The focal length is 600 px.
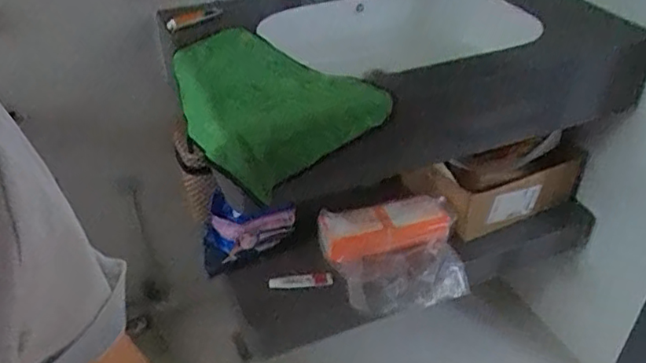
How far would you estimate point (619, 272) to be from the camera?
1.399 m

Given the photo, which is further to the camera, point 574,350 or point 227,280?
point 574,350

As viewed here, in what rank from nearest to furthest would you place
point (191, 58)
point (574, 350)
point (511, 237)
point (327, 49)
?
point (191, 58) < point (327, 49) < point (511, 237) < point (574, 350)

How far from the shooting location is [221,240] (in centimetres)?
123.2

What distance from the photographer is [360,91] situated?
2.838 ft

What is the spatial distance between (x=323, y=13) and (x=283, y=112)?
39.7 centimetres

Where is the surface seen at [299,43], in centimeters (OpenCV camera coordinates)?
(-4.9, -29.3, 126.5)

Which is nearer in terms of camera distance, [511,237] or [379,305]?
[379,305]

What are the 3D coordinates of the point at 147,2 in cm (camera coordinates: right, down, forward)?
(-32.2, -32.7, 109.0)

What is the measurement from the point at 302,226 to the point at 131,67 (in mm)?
471

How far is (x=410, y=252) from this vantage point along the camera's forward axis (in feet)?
4.062

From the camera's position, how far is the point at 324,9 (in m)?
1.195

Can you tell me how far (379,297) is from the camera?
3.713 feet

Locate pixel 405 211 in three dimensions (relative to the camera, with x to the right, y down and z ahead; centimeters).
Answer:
(17.4, 6.4, 125.2)

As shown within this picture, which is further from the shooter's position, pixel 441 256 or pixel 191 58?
pixel 441 256

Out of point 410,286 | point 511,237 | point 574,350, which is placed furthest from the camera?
point 574,350

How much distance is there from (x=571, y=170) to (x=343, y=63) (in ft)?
1.729

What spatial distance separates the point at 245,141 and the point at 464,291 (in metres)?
0.579

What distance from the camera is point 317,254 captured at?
4.011 feet

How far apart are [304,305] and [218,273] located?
202 millimetres

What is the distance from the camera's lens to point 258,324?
4.070 feet

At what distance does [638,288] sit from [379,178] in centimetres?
65.5

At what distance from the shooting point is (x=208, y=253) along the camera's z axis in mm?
1261
